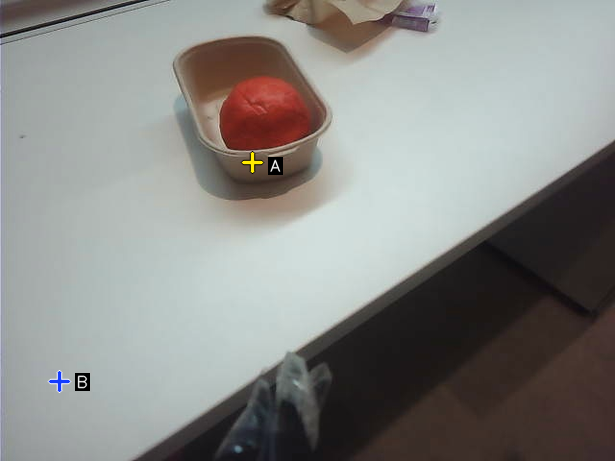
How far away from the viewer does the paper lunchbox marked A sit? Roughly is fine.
34 cm from the camera.

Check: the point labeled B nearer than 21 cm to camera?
no

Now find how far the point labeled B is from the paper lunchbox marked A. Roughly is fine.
About 20 cm.

